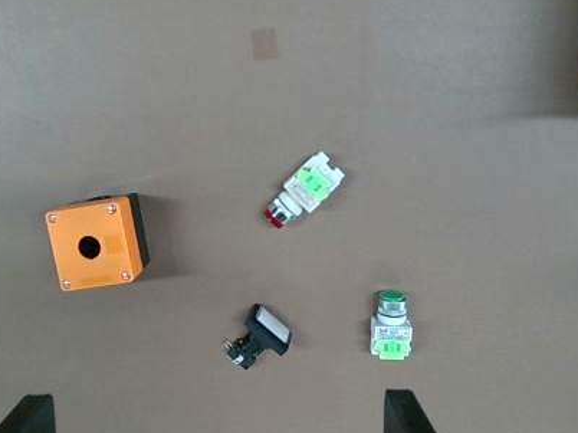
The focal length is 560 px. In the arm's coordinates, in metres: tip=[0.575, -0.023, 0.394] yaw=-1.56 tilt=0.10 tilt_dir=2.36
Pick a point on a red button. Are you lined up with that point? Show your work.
Red button: pixel (304, 187)
Spot straight below the gripper: (277, 191)
Offset right in the picture: about 0.026 m
Offset up in the picture: about 0.007 m
Picture right, in the arm's axes = (cos(yaw), sin(yaw)) = (cos(-1.56), sin(-1.56)) = (0.011, -1.000)
Picture up, in the arm's axes = (-sin(yaw), cos(yaw)) = (1.000, 0.011)
Move = offset right * picture right + offset up * picture up = 0.026 * (0.011, -1.000) + 0.007 * (1.000, 0.011) = (0.007, -0.026) m
Goal = tip + move = (0.575, -0.023) + (0.007, -0.026) = (0.582, -0.049) m
Distance to move = sqrt(0.007^2 + (-0.026)^2) = 0.027 m
Lined up (within 0.02 m)? 0.027 >= 0.02, so no
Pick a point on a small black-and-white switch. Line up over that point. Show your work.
Small black-and-white switch: pixel (263, 334)
Spot straight below the gripper: (277, 191)
Offset right in the picture: about -0.014 m
Offset up in the picture: about -0.139 m
Picture right, in the arm's axes = (cos(yaw), sin(yaw)) = (cos(-1.56), sin(-1.56)) = (0.011, -1.000)
Picture up, in the arm's axes = (-sin(yaw), cos(yaw)) = (1.000, 0.011)
Move = offset right * picture right + offset up * picture up = -0.014 * (0.011, -1.000) + (-0.139) * (1.000, 0.011) = (-0.139, 0.012) m
Goal = tip + move = (0.575, -0.023) + (-0.139, 0.012) = (0.436, -0.011) m
Distance to move = sqrt((-0.139)^2 + 0.012^2) = 0.140 m
Already lined up (within 0.02 m)? 0.140 >= 0.02, so no
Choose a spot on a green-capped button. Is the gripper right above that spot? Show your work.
Green-capped button: pixel (391, 328)
Spot straight below the gripper: (277, 191)
Offset right in the picture: about 0.112 m
Offset up in the picture: about -0.134 m
Picture right, in the arm's axes = (cos(yaw), sin(yaw)) = (cos(-1.56), sin(-1.56)) = (0.011, -1.000)
Picture up, in the arm's axes = (-sin(yaw), cos(yaw)) = (1.000, 0.011)
Move = offset right * picture right + offset up * picture up = 0.112 * (0.011, -1.000) + (-0.134) * (1.000, 0.011) = (-0.133, -0.113) m
Goal = tip + move = (0.575, -0.023) + (-0.133, -0.113) = (0.442, -0.136) m
Distance to move = sqrt((-0.133)^2 + (-0.113)^2) = 0.175 m
Lined up (within 0.02 m)? 0.175 >= 0.02, so no
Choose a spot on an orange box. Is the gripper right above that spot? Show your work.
Orange box: pixel (95, 243)
Spot straight below the gripper: (277, 191)
Offset right in the picture: about -0.171 m
Offset up in the picture: about -0.040 m
Picture right, in the arm's axes = (cos(yaw), sin(yaw)) = (cos(-1.56), sin(-1.56)) = (0.011, -1.000)
Picture up, in the arm's axes = (-sin(yaw), cos(yaw)) = (1.000, 0.011)
Move = offset right * picture right + offset up * picture up = -0.171 * (0.011, -1.000) + (-0.040) * (1.000, 0.011) = (-0.042, 0.171) m
Goal = tip + move = (0.575, -0.023) + (-0.042, 0.171) = (0.533, 0.148) m
Distance to move = sqrt((-0.042)^2 + 0.171^2) = 0.176 m
Lined up (within 0.02 m)? 0.176 >= 0.02, so no
